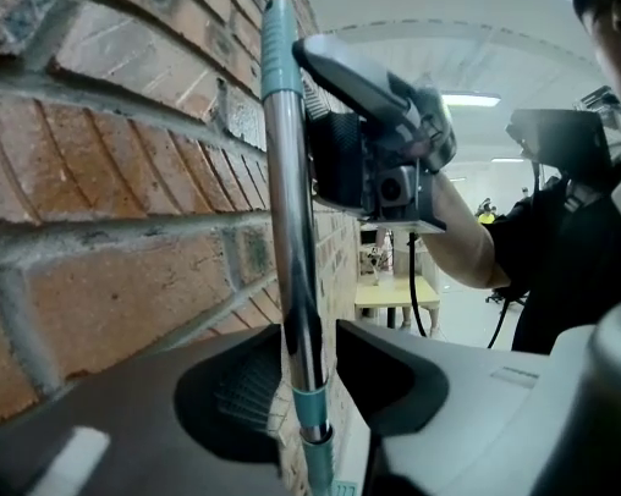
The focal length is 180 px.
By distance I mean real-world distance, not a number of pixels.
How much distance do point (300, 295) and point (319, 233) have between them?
0.32 meters

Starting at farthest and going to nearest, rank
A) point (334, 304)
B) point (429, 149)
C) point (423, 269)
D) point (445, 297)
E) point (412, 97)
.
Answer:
1. point (445, 297)
2. point (423, 269)
3. point (334, 304)
4. point (429, 149)
5. point (412, 97)

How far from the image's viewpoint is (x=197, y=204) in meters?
0.10

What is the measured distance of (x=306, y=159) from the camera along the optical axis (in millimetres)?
87

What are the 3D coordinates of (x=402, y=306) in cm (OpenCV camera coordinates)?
(63.1, 40.6, 117.7)

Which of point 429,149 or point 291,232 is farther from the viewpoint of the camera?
point 429,149

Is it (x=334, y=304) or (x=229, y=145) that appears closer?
(x=229, y=145)

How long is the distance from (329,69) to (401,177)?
8.9 cm

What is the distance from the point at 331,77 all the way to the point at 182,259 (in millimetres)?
135

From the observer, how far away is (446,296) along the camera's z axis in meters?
2.42

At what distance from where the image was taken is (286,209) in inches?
3.28

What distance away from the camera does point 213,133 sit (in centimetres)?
10.9

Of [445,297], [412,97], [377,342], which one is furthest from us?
[445,297]

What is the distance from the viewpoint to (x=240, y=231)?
0.14 meters

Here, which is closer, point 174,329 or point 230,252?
point 174,329

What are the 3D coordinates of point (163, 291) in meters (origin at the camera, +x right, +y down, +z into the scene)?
(-0.074, 0.023, 0.078)

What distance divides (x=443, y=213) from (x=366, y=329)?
0.18m

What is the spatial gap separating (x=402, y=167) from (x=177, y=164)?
0.15 m

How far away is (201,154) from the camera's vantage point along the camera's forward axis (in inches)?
3.96

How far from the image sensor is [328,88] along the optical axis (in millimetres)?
89

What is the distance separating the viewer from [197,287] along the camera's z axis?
100mm

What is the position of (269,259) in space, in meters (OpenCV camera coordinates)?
(-0.043, 0.012, 0.190)
